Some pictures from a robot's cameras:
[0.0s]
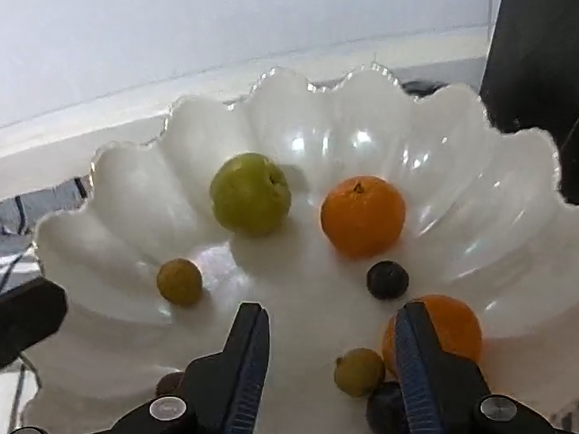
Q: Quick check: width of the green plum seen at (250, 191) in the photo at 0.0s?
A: 4.9 centimetres
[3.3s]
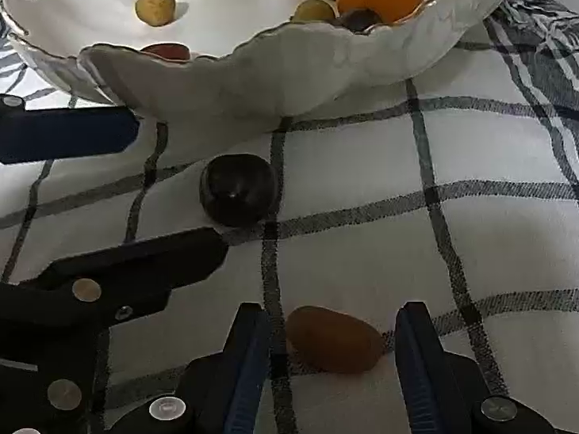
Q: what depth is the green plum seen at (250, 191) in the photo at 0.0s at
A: 27.6 centimetres
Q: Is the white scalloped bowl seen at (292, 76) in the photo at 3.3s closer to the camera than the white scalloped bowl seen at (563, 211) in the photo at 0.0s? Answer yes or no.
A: yes
